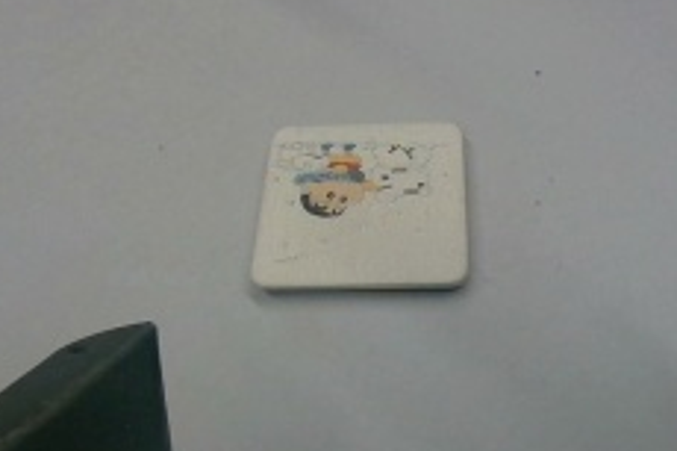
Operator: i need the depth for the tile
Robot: 7.1 inches.
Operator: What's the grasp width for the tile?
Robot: 2.3 inches.
